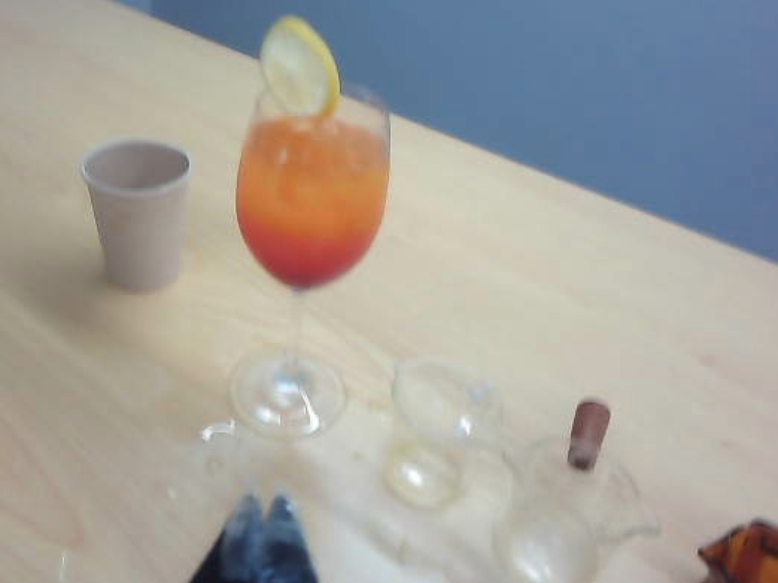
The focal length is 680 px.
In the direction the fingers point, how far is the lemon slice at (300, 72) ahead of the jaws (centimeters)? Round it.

27 cm.

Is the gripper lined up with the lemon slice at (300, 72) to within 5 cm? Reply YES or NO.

YES.

